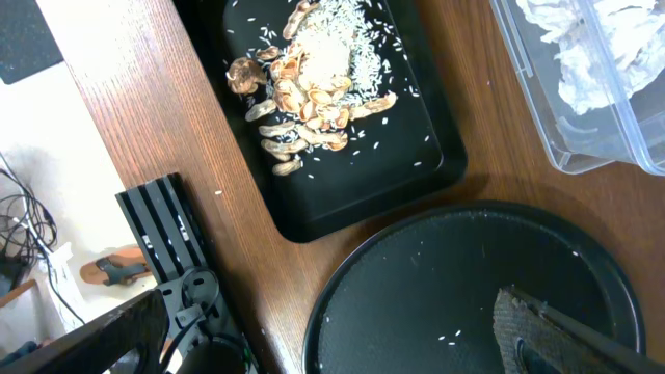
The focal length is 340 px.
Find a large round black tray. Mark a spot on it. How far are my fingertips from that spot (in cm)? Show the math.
Where the fingertips would meet: pixel (329, 307), depth ≈ 9.5 cm
Large round black tray: pixel (436, 261), depth ≈ 35.9 cm
Forward = object depth − fingertip depth = 35.9 − 9.5 = 26.4 cm
Right of the fingertips ≈ 11.1 cm
Down from the fingertips ≈ 4.4 cm
Total distance = √(forward² + right² + down²) = √(26.4² + 11.1² + 4.4²) = 29.0 cm
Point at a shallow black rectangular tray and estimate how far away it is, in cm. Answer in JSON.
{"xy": [348, 195], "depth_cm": 35.2}
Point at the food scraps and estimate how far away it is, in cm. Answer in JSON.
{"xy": [313, 83], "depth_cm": 32.7}
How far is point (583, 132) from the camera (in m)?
0.320
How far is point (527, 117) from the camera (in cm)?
33.7
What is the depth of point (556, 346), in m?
0.070
